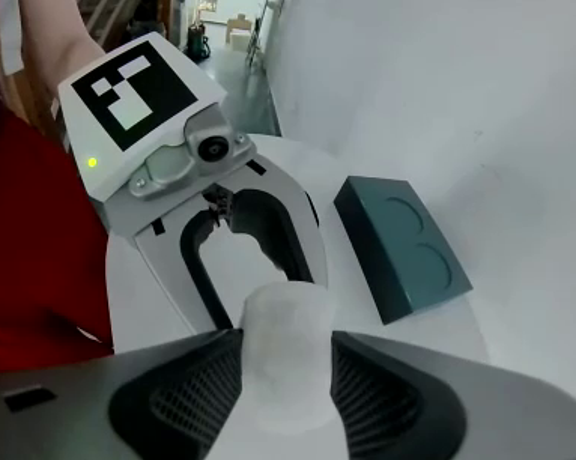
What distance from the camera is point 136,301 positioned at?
266 millimetres

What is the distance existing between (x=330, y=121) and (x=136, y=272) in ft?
3.32

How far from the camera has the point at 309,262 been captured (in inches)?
5.53

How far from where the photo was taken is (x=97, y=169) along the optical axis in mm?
86

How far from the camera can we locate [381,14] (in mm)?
573

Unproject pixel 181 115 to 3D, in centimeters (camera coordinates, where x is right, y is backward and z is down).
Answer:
(-5.8, -10.6, -6.2)

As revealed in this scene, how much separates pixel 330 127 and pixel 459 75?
67.7 cm

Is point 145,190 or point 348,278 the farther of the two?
point 348,278

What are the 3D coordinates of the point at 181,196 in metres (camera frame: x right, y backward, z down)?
(-0.063, -0.125, -0.020)

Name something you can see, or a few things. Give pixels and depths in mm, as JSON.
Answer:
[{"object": "frosted lid", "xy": [288, 332], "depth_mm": 111}]

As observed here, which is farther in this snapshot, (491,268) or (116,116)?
(491,268)

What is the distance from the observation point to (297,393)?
0.361 ft

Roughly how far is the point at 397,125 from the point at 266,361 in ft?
2.20

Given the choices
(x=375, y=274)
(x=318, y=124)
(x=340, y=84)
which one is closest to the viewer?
(x=375, y=274)

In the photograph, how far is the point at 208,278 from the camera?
12.5cm

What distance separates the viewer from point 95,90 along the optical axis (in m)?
0.08

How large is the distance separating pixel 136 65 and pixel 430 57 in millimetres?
653

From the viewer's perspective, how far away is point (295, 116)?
155.8 centimetres
